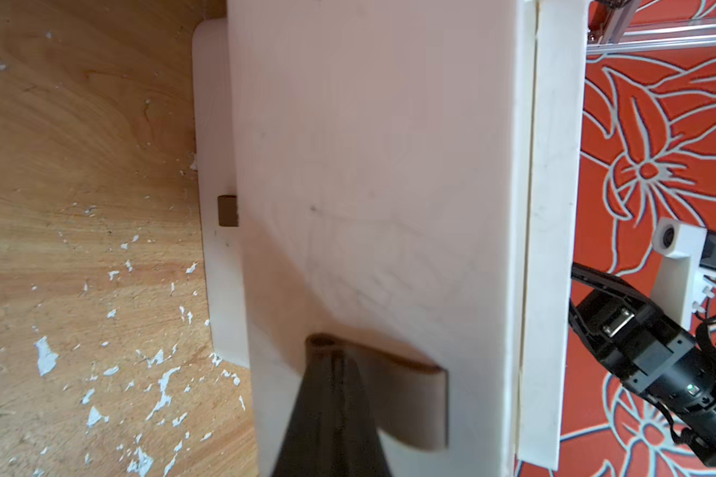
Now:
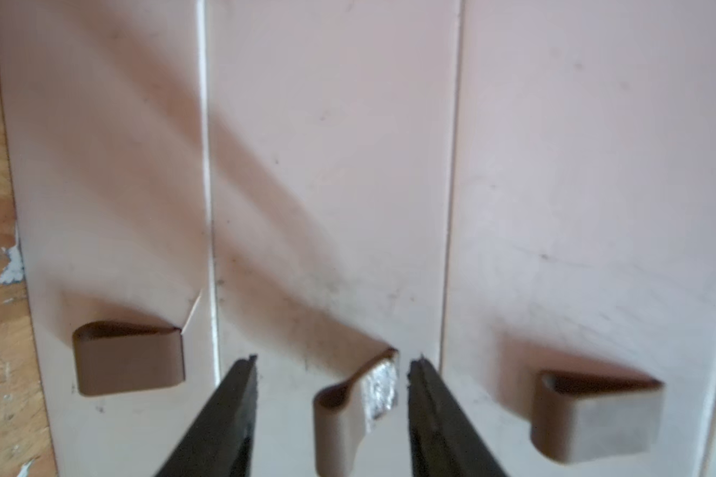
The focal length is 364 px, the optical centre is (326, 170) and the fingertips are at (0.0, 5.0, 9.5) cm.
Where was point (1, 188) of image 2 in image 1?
[191, 123]
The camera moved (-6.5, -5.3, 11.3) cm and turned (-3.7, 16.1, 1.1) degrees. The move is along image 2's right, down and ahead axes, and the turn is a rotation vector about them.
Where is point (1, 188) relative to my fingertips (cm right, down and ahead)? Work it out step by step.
Match in image 1: (191, 123)
Lens distortion: small, but non-square pixels can throw off triangulation
Depth by eye ~ 12.6 cm
Right of the camera = (x - centre x) * depth / focal length = (1 - 326) * 12.6 / 364 = -11.2 cm
Down from the camera = (y - centre y) * depth / focal length = (188 - 170) * 12.6 / 364 = 0.6 cm
From the fingertips = (right, down, depth) - fingertips = (-11.2, 0.6, 12.6) - (0.0, 5.0, 9.5) = (-11.2, -4.4, 3.1) cm
Is that point where the fingertips would close? no
